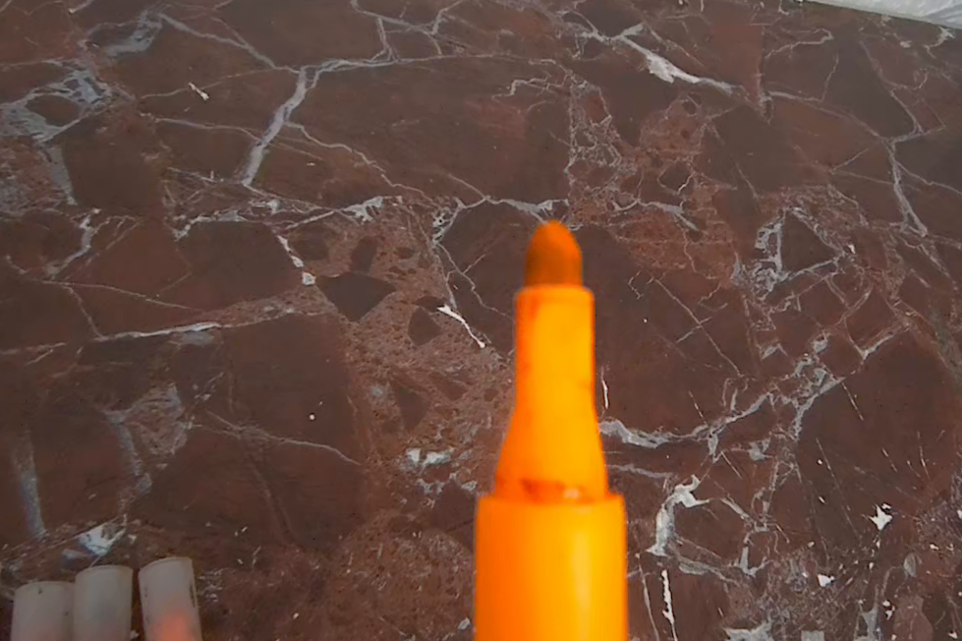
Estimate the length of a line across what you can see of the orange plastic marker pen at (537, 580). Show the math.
Physical size ≈ 1.4 cm
Opposite edges: (476, 580), (625, 580)
Size in pixels = 625 - 476 = 149 px
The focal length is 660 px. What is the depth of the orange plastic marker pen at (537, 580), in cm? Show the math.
Depth = focal length * physical size / size in pixels = 660 * 1.4 / 149 = 6.2 cm
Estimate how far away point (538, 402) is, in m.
0.064
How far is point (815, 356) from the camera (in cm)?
36.1
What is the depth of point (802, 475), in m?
0.321
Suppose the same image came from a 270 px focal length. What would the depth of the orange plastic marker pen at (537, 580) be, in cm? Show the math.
Depth = focal length * physical size / size in pixels = 270 * 1.4 / 149 = 2.5 cm
